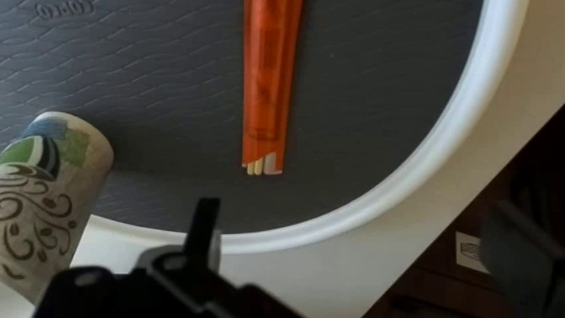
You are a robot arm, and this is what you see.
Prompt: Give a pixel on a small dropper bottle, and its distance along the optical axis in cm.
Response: Not in this picture.

